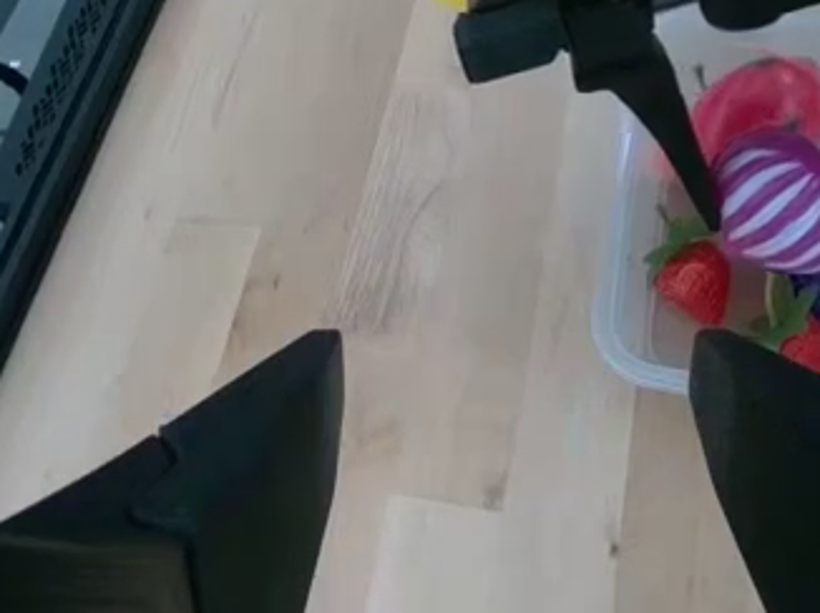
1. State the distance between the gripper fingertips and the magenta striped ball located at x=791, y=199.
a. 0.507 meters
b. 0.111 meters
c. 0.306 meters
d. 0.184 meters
d. 0.184 meters
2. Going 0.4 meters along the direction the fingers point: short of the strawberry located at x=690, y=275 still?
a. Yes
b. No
b. No
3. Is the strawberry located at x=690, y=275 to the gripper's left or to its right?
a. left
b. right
b. right
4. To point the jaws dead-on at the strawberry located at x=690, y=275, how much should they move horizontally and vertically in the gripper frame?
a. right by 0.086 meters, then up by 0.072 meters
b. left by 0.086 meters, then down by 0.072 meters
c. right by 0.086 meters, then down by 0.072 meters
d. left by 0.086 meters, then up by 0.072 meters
c. right by 0.086 meters, then down by 0.072 meters
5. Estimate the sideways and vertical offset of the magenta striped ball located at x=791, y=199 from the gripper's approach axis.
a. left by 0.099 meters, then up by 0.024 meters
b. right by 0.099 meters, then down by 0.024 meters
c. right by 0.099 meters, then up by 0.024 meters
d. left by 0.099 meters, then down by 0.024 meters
b. right by 0.099 meters, then down by 0.024 meters
